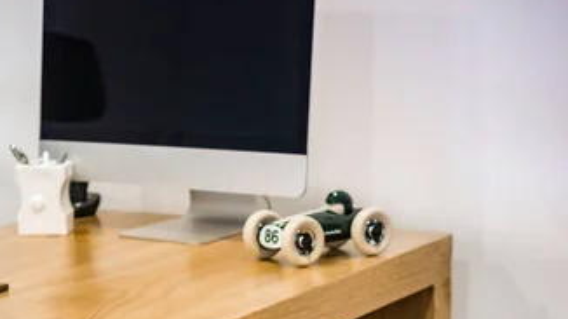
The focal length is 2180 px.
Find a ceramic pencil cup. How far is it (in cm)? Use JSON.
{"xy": [46, 199], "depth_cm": 284.9}
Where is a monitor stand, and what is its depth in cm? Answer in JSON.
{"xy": [202, 220], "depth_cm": 289.6}
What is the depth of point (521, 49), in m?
2.84
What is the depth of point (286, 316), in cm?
244.5
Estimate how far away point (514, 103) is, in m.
2.86
